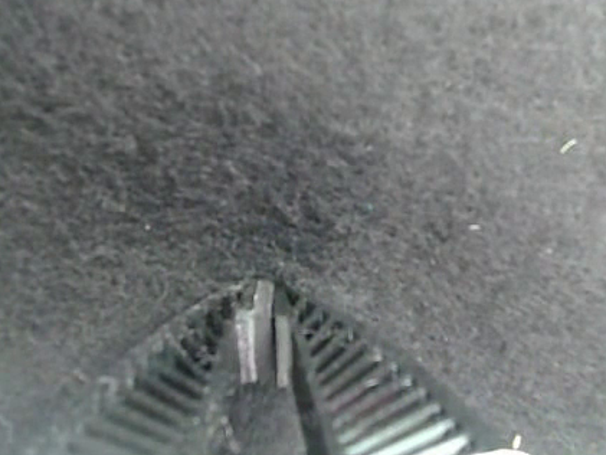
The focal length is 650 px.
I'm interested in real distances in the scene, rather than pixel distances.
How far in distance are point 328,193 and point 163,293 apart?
0.042m

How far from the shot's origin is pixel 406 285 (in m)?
0.141

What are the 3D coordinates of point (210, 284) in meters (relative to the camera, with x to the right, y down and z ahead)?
(-0.020, 0.012, 0.141)

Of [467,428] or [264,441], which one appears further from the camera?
[264,441]

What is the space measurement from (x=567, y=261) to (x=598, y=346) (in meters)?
0.015

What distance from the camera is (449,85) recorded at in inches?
4.96

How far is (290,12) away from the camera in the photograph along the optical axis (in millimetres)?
120

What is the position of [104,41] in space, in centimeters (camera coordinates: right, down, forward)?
(-3.7, -3.5, 12.1)

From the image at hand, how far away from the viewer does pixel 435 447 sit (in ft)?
0.361

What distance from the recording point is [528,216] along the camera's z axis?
13.5 centimetres

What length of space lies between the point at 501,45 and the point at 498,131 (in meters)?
0.019

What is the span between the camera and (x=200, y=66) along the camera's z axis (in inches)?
4.86

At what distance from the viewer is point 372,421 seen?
4.53 inches

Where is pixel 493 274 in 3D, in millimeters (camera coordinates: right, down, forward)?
(33, 8, 116)

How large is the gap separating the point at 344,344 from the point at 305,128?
1.70 inches

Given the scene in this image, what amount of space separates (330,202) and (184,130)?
0.108 ft

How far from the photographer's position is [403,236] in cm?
13.7

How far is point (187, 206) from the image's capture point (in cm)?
13.4
